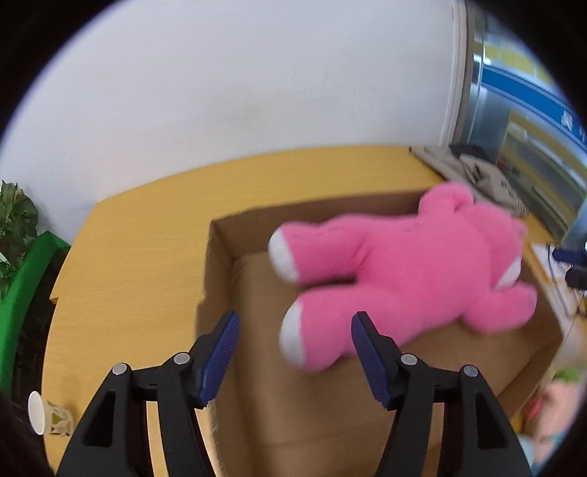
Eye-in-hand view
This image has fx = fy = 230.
**Distance of the yellow tabletop near (139, 228) from the lens, in inches?**
16.1 inches

**Distance of the pink plush bear near (411, 272) from the lens, in inches?**
7.9 inches

**Distance of the spot at pixel (389, 98) from the lens, in inches?**
21.5 inches

**Distance of the spot at pixel (469, 142) from the lens, in inches?**
25.4 inches

**Distance of the open cardboard box near (235, 294) from the lens, in inches?**
11.4 inches

